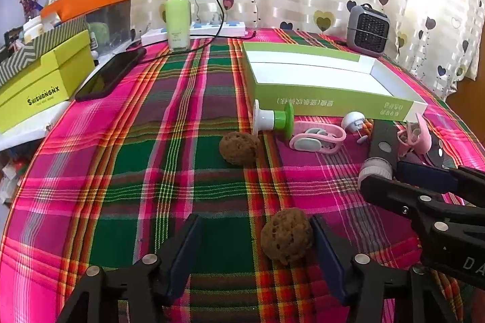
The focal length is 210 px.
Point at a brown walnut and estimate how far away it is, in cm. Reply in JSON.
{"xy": [286, 239], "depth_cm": 10.1}
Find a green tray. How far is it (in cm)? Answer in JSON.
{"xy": [323, 101], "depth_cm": 19.3}
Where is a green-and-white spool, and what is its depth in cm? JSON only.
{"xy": [274, 120], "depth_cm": 16.2}
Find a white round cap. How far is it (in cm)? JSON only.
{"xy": [375, 168], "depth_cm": 13.1}
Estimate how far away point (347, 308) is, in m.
0.09
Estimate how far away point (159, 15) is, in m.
0.45
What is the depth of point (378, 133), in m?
0.16
